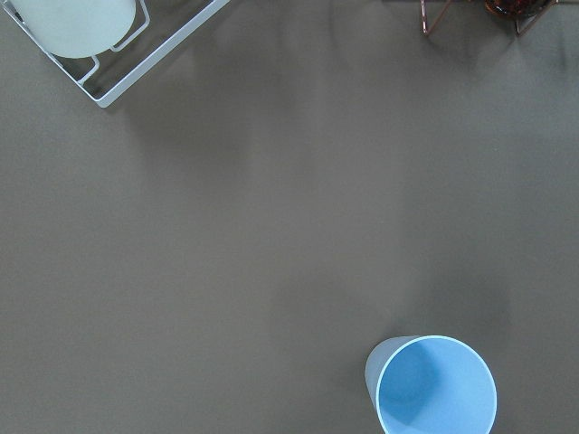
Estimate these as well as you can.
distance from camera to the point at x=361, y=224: 14 inches
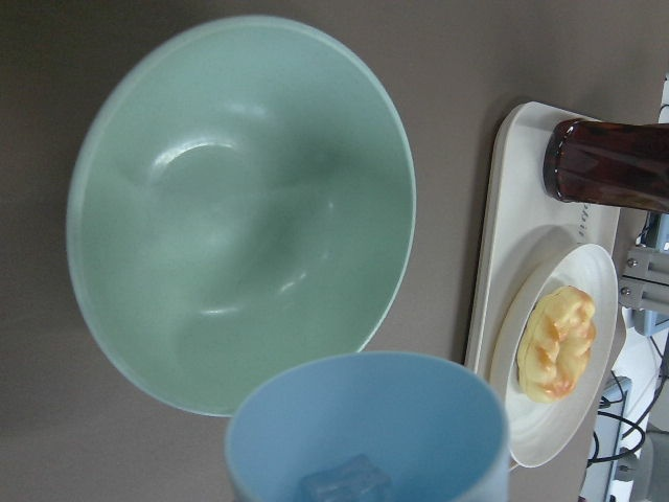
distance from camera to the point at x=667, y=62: 21 inches
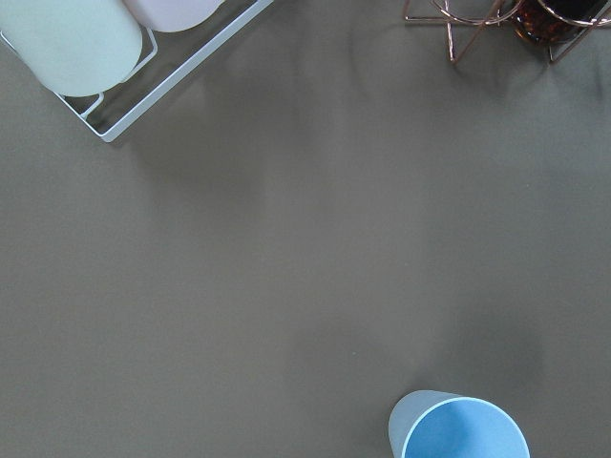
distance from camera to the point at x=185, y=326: 14 inches
